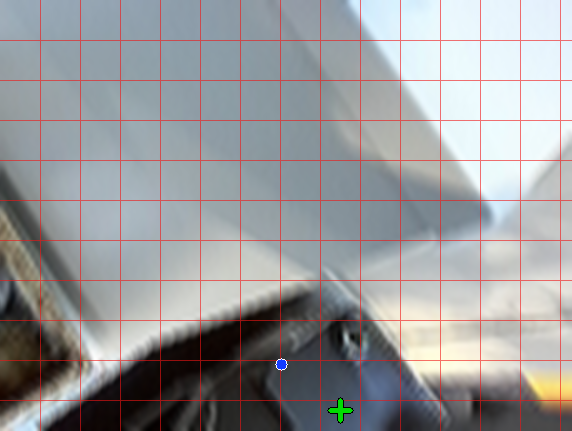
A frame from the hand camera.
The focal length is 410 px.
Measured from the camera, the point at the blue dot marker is 61.9 centimetres away.
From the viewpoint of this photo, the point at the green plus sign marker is 62.2 centimetres away.
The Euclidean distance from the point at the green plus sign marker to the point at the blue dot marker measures 11.5 centimetres.
